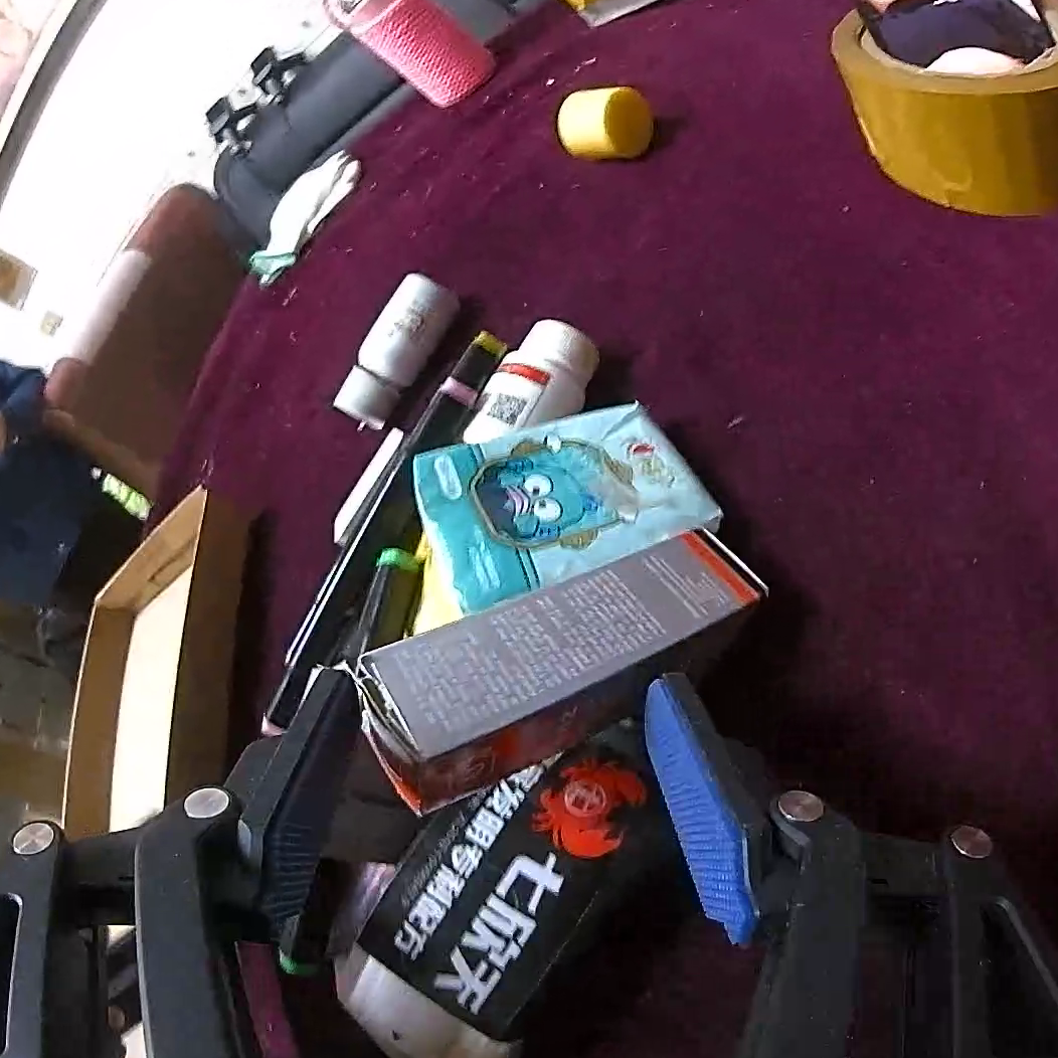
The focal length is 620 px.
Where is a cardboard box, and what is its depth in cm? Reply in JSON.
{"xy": [476, 699], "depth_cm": 11.2}
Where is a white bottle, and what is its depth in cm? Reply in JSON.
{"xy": [419, 309], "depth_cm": 29.1}
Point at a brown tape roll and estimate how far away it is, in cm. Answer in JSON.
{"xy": [961, 150], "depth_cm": 12.5}
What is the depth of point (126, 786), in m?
0.36
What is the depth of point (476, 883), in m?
0.13
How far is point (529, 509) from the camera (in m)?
0.16
